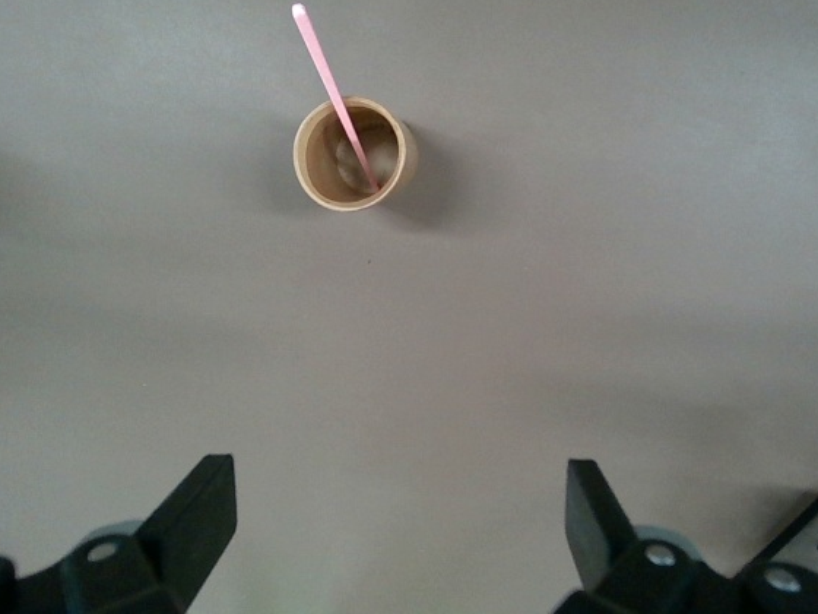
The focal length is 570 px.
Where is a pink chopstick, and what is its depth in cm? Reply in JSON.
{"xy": [301, 18], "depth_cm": 32.7}
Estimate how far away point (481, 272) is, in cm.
55.1
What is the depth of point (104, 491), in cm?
61.0
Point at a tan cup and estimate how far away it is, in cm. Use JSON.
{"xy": [325, 157], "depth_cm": 47.2}
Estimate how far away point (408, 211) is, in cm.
54.2
